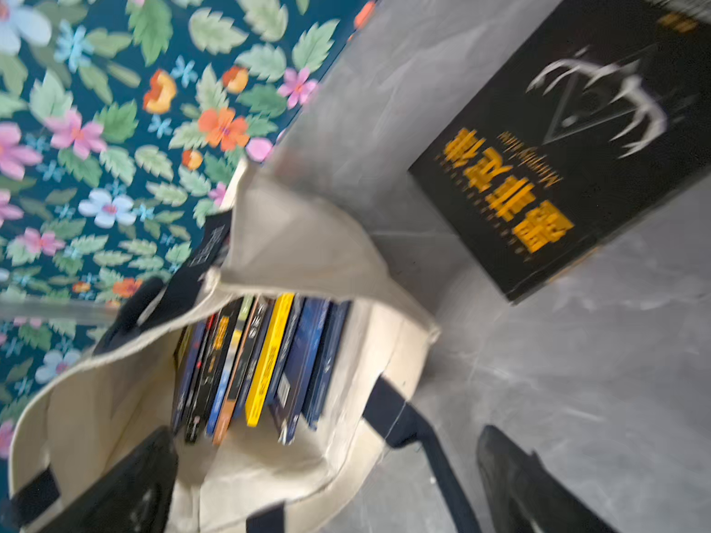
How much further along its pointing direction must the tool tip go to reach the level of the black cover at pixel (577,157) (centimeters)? 15.6
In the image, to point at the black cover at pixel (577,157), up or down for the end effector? up
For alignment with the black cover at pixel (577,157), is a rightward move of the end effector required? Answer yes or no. Yes.
